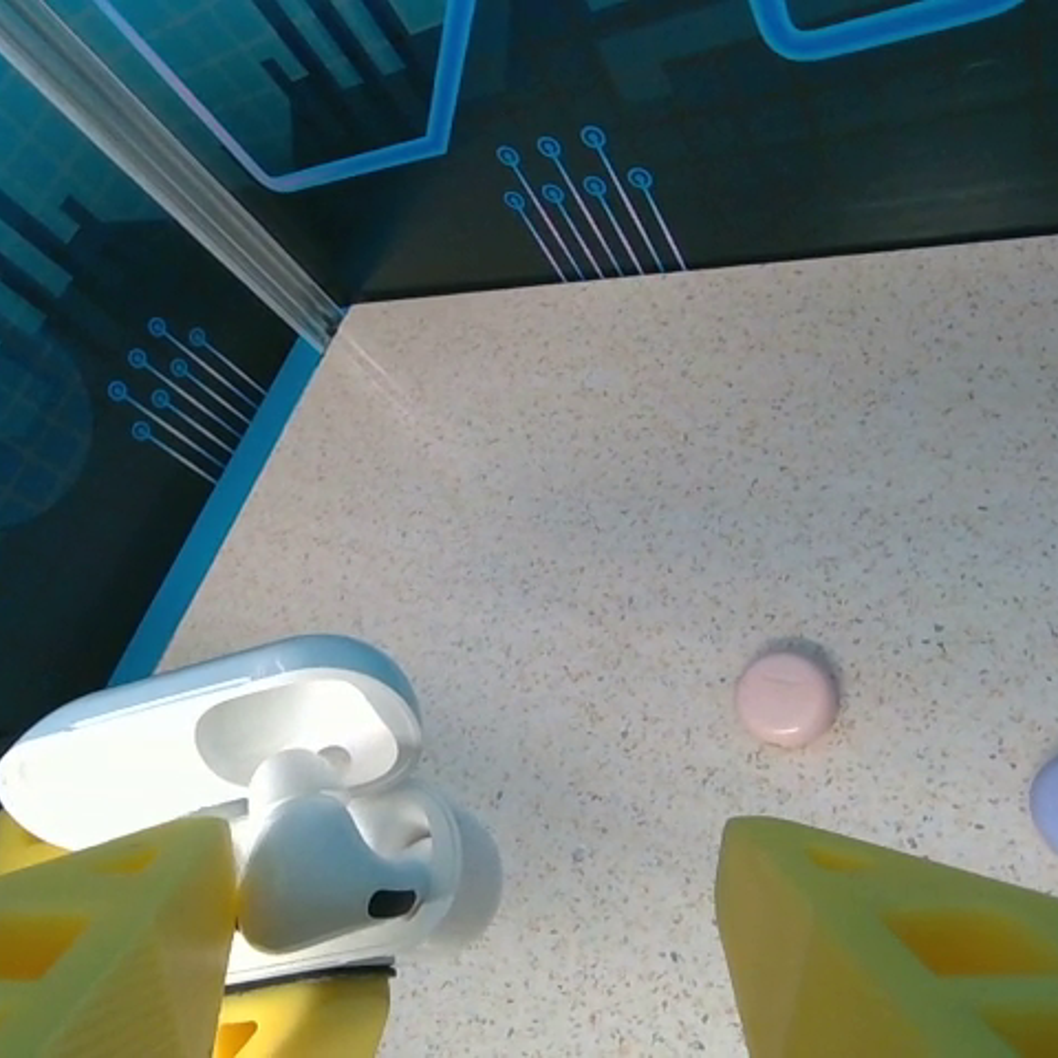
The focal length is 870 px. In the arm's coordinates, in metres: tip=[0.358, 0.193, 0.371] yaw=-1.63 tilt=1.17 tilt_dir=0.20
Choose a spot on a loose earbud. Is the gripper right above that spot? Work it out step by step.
Loose earbud: pixel (325, 867)
Where the gripper would land: below the image
Gap right in the image: about -0.020 m
Gap up in the image: about 0.002 m
Image right, in the arm's axes = (cos(yaw), sin(yaw)) = (cos(-1.63), sin(-1.63)) = (-0.059, -0.998)
Image up, in the arm's axes = (-sin(yaw), cos(yaw)) = (0.998, -0.059)
Move = gap right * image right + gap up * image up = -0.020 * (-0.059, -0.998) + 0.002 * (0.998, -0.059) = (0.003, 0.020) m
Goal = tip + move = (0.358, 0.193) + (0.003, 0.020) = (0.361, 0.213) m
Length of the move = sqrt(0.003^2 + 0.020^2) = 0.02022 m
Lined up (within 0.02 m)? 0.02022 >= 0.02, so no
